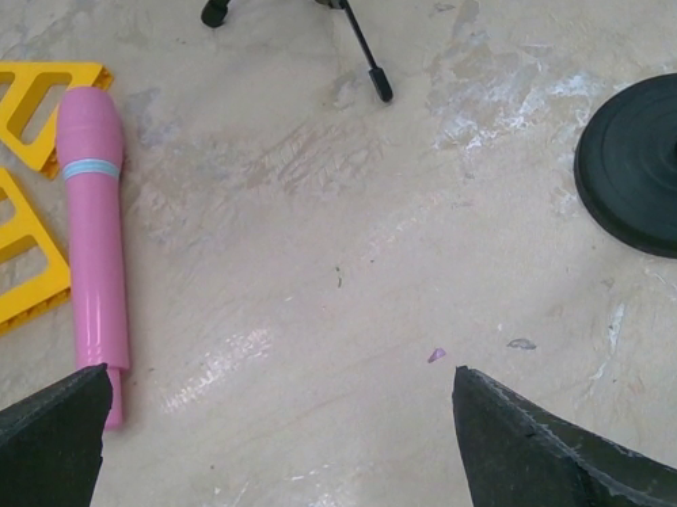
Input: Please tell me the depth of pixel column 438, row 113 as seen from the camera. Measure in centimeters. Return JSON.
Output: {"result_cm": 38.4}
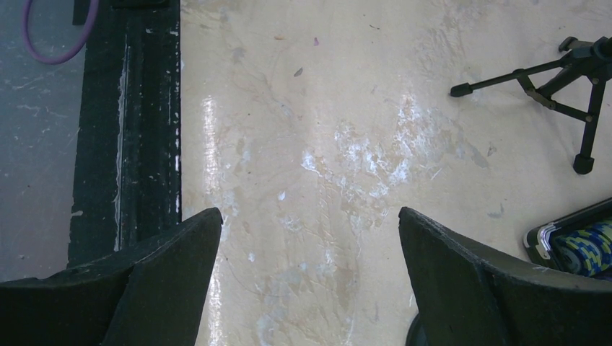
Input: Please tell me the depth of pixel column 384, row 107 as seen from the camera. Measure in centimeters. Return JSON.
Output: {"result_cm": 36.1}
